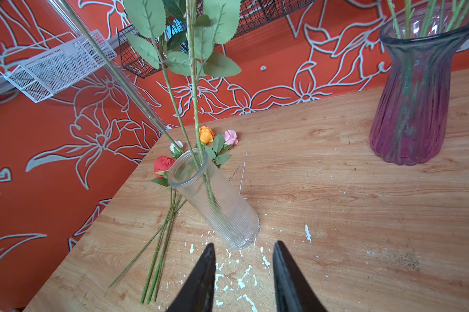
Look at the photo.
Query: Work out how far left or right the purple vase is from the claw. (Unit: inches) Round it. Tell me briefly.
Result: 11 inches to the right.
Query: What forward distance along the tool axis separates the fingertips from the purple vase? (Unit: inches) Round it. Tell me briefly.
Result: Around 8 inches to go.
